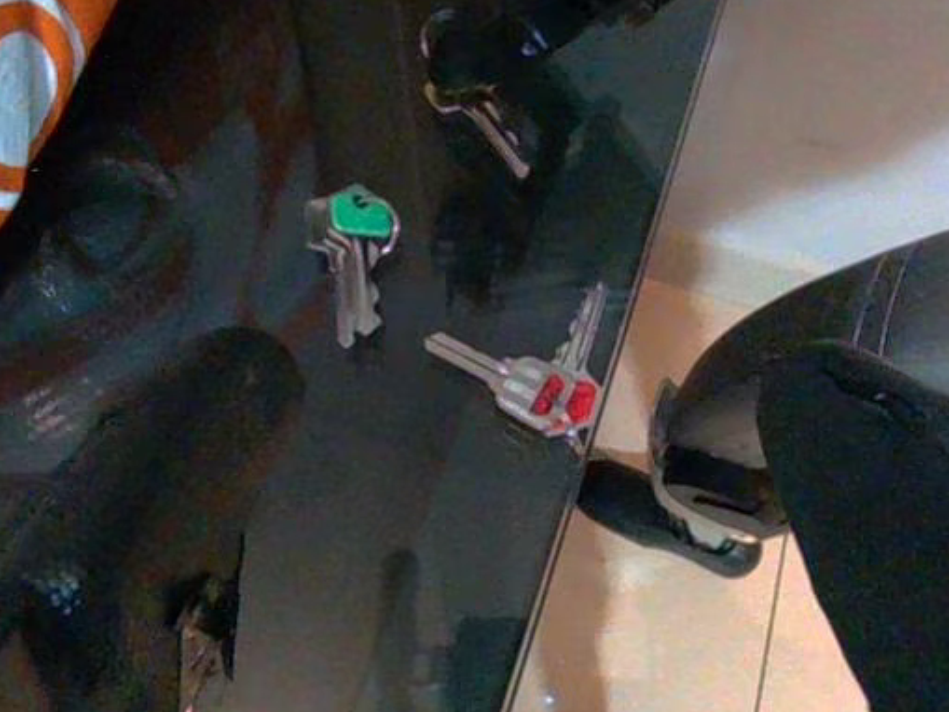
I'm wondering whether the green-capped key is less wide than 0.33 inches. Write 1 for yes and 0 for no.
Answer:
0
